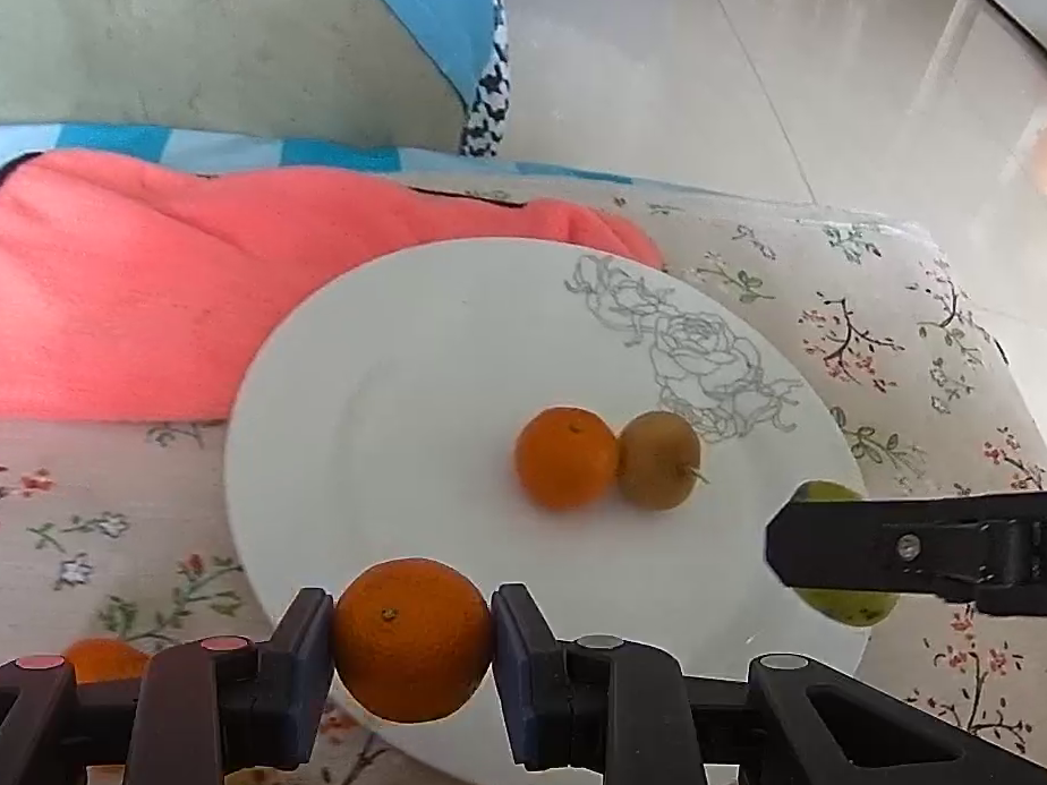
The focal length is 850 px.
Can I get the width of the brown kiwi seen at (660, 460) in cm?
2.6
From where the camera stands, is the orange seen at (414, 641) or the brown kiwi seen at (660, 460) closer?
orange
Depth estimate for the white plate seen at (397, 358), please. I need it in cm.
27.8
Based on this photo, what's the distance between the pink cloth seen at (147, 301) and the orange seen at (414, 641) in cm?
16.7
